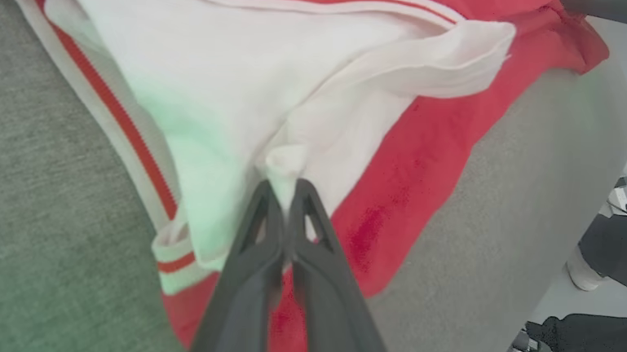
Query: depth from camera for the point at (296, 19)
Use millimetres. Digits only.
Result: 165
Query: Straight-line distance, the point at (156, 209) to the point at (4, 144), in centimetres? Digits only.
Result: 4.8
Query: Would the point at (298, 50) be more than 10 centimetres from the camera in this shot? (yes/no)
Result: yes
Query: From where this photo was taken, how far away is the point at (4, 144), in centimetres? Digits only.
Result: 11.2
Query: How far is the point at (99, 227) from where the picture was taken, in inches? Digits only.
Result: 4.8
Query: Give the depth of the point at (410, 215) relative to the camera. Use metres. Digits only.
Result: 0.205
